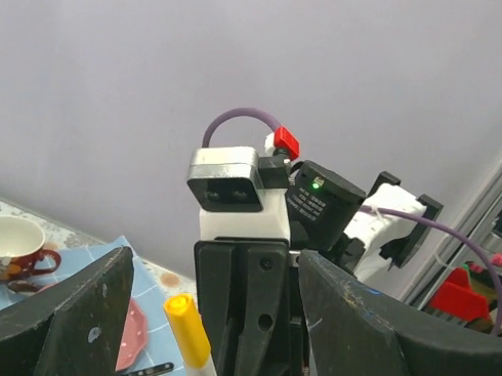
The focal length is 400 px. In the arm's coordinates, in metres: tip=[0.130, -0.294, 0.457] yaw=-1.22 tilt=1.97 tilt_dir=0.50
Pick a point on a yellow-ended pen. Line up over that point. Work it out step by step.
Yellow-ended pen: pixel (181, 312)
Going straight down, the gripper lands at: (190, 318)
Gap right in the image ≈ -0.005 m
Gap up in the image ≈ -0.004 m
Image right, in the arm's axes = (cos(yaw), sin(yaw)) = (cos(-1.22), sin(-1.22)) = (0.344, -0.939)
Image up, in the arm's axes = (-sin(yaw), cos(yaw)) = (0.939, 0.344)
Move = gap right × image right + gap up × image up = -0.005 × (0.344, -0.939) + (-0.004) × (0.939, 0.344) = (-0.005, 0.003) m
Target = tip + move = (0.130, -0.294) + (-0.005, 0.003) = (0.125, -0.291) m
Distance to move = √((-0.005)² + 0.003²) = 0.006 m
Already lined up (within 0.02 m)? 0.006 < 0.02, so yes
